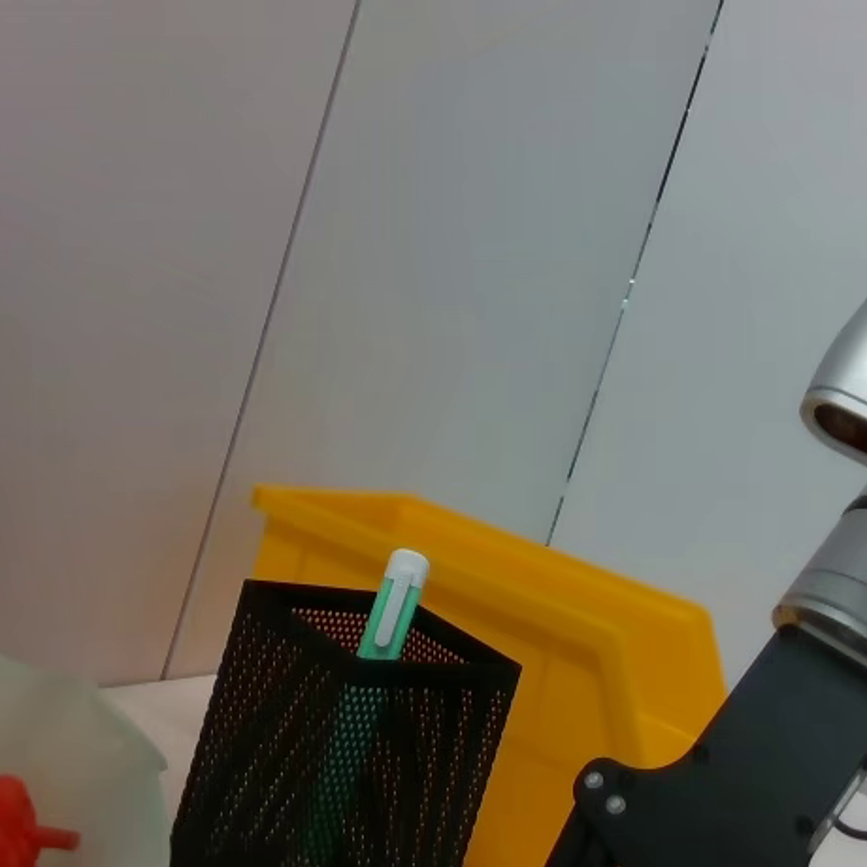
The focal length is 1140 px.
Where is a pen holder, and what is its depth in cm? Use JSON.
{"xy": [345, 773], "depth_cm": 35.3}
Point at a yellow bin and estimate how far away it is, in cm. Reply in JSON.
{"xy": [607, 660], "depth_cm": 44.3}
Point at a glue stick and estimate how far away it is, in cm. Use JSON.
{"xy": [385, 611], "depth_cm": 41.2}
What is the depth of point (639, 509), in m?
0.92
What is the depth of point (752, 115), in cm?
88.8
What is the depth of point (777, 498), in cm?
86.7
